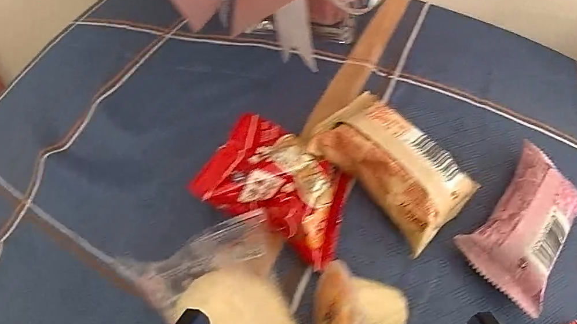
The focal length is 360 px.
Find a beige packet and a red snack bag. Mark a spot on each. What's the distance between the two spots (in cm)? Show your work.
Beige packet: pixel (407, 173), depth ≈ 18.5 cm
Red snack bag: pixel (262, 168), depth ≈ 17.3 cm
Gap across the image ≈ 7.4 cm
Depth gap = 18.5 - 17.3 = 1.2 cm
Distance = √(gap across the image² + depth gap²) = √(7.4² + 1.2²) = 7.5 cm
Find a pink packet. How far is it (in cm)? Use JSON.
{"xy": [519, 241], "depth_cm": 17.3}
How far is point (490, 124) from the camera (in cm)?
25.1
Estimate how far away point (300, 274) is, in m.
0.194
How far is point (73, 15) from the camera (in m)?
0.451
